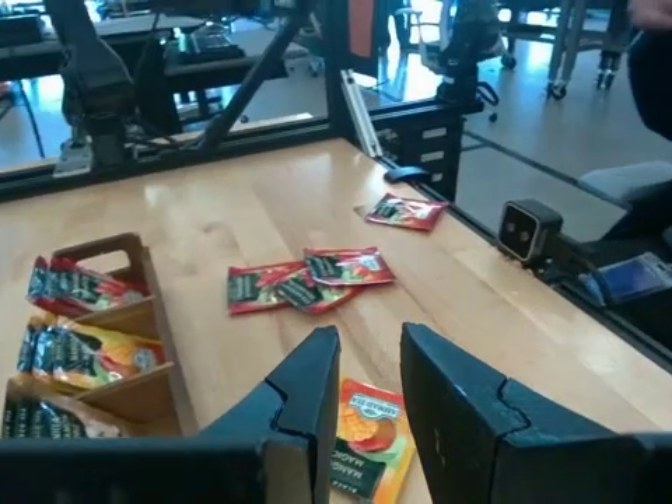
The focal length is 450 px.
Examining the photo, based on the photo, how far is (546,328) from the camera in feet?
1.135

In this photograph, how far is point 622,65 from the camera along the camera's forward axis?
138.21 inches

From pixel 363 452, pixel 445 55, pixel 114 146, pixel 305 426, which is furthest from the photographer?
pixel 445 55

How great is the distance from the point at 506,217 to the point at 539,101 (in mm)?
3726

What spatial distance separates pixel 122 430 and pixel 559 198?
241.8 centimetres

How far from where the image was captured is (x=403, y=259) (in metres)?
0.439

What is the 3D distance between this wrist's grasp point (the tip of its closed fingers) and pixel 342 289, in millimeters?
285

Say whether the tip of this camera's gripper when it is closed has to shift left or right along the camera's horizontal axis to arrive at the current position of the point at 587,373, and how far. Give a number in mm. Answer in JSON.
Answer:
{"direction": "right", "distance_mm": 162}

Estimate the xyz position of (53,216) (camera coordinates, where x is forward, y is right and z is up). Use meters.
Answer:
(0.563, -0.359, 0.045)

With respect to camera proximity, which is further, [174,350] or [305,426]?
[174,350]

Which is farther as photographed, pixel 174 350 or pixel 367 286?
pixel 367 286

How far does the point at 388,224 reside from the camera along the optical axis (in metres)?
0.497

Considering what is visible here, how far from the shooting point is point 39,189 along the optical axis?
62.4 cm

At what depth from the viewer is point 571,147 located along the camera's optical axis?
2806 mm

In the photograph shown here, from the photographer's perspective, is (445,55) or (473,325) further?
(445,55)

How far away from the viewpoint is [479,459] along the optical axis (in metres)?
0.065

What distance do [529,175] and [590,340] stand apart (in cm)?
241.4

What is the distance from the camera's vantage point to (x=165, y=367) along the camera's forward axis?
26.4cm

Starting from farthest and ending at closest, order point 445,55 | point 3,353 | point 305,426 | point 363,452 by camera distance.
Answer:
1. point 445,55
2. point 3,353
3. point 363,452
4. point 305,426

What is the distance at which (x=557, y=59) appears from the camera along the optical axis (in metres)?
3.633

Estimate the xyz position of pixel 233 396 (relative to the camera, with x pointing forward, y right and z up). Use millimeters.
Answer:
(305, -70, -99)

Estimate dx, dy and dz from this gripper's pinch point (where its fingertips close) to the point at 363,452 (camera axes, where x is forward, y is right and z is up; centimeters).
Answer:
(15.2, 0.9, -9.6)

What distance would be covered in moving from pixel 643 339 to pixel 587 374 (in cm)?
6.2

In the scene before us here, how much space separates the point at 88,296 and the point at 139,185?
1.125 ft

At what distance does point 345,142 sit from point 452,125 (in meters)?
0.214

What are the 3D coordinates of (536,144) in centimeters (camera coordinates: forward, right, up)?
(288.4, 126.1, 67.3)

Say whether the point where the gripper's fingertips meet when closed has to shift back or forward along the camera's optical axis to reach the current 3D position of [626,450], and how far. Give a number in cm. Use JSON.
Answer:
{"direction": "back", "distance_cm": 7.2}
